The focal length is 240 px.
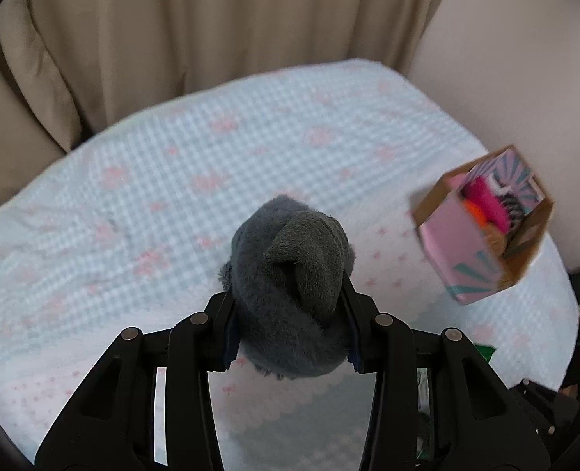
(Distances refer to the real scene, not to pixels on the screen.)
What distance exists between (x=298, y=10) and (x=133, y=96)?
1.367 feet

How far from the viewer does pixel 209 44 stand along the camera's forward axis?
0.37 meters

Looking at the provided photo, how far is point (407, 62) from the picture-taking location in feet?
2.10

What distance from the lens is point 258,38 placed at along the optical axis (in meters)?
0.41

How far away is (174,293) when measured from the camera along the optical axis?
10.39 inches

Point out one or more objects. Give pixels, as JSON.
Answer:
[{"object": "pink cardboard box", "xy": [483, 225]}, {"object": "pale wall", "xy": [507, 73]}]

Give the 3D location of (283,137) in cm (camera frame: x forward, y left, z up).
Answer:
(38.1, 1.1, 16.4)

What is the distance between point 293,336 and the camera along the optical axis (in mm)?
78

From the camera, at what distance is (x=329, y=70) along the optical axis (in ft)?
1.48

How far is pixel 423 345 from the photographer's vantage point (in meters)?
0.06

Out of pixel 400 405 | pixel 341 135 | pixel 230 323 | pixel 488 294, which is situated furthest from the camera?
pixel 341 135

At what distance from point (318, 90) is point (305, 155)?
0.18 metres

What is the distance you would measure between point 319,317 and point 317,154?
33.5 centimetres

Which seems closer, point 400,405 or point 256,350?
point 400,405

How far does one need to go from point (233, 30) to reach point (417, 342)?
22.89 inches

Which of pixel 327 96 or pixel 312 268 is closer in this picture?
pixel 312 268

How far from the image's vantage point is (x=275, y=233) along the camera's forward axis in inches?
3.88

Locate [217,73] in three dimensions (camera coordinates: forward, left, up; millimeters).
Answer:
(442, 171, 366)
